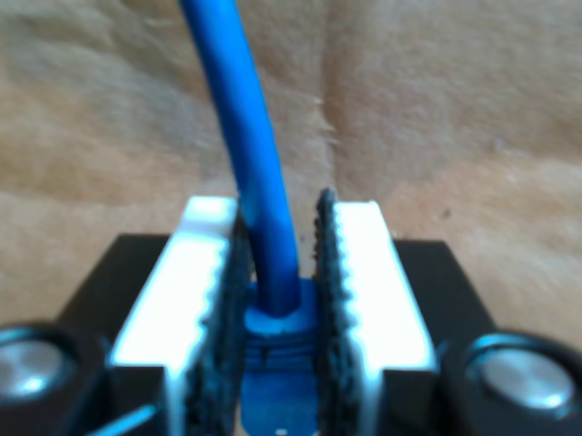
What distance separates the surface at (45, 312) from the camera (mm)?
110 mm
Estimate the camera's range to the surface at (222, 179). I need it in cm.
10.1 cm
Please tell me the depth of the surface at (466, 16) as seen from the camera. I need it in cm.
8.9 cm
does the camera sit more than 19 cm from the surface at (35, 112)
Nope
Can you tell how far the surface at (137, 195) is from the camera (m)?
0.101 m
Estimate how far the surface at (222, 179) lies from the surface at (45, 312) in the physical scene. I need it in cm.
4.5 cm
